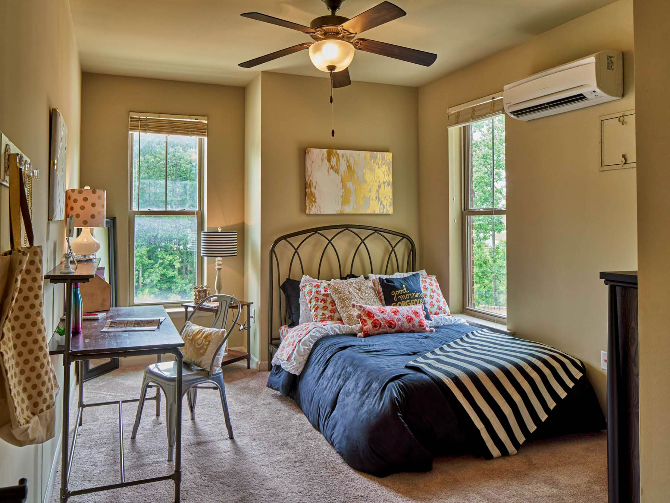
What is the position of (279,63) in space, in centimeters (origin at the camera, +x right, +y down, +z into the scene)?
(-47, -157, 426)

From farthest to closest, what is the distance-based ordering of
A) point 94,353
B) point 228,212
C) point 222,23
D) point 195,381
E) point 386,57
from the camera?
point 228,212, point 386,57, point 222,23, point 195,381, point 94,353

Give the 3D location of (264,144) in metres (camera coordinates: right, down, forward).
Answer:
(-0.63, -0.95, 4.50)

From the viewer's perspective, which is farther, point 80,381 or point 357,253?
point 357,253

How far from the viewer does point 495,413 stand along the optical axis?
9.52ft

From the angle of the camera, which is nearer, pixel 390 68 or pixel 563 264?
pixel 563 264

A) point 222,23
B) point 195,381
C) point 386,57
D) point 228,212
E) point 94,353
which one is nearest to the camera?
point 94,353

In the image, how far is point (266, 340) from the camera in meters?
4.58

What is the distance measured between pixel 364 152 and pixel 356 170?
19cm

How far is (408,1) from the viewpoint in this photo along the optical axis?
3.12m

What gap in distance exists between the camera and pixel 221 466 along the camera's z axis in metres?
2.75

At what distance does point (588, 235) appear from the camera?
11.1ft

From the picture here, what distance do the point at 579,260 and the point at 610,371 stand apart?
211 centimetres

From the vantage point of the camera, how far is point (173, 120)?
4752 mm

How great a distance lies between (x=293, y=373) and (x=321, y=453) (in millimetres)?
852

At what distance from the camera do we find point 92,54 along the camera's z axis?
4.02 metres

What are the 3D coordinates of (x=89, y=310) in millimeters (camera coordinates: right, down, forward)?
(-1505, 361, 3088)

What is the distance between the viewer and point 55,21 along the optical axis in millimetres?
2676

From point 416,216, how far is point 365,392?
2598 millimetres

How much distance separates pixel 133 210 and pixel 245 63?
84.3 inches

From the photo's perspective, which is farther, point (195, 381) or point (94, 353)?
point (195, 381)

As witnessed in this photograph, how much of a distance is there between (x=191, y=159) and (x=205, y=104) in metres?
0.54

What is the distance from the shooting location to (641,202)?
3.96ft
